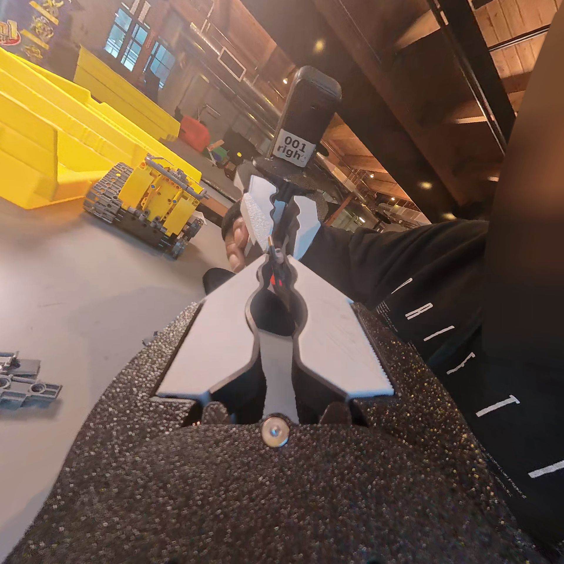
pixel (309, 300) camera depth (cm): 10
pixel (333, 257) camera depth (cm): 46
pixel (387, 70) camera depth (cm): 320
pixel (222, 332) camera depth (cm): 8
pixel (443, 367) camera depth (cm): 26
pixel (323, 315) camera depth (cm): 9
